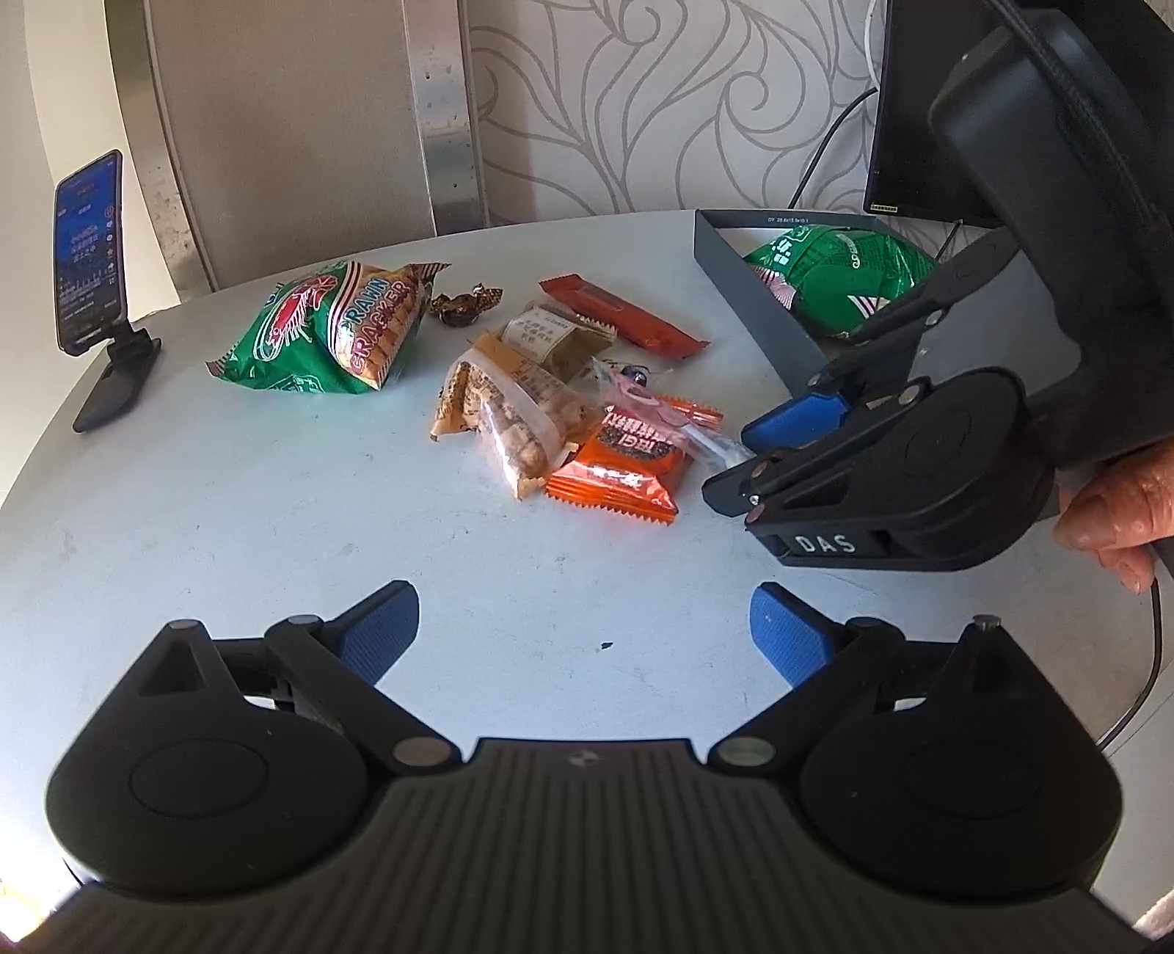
### Do you think the stand or the box is closer to the camera?
The box

### With the gripper opened to 3 in, will the orange foil snack packet at x=625, y=468 fit between the fingers? Yes or no?
Yes

### Let me know the depth of the green snack bag at x=340, y=326. A rough figure will do.
Roughly 10 in

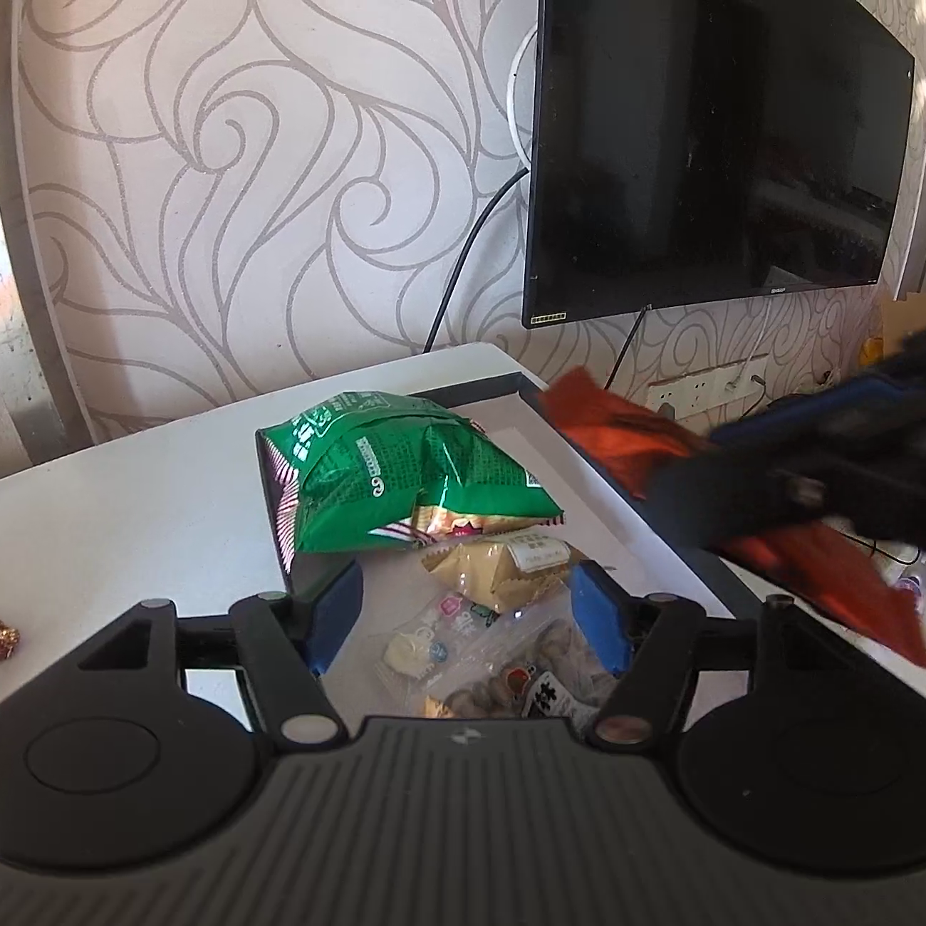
### Do you think the tan cake packet or the black monitor is closer to the camera?
The tan cake packet

### With the gripper opened to 0.5 in, will the tan cake packet fit between the fingers? Yes or no?
No

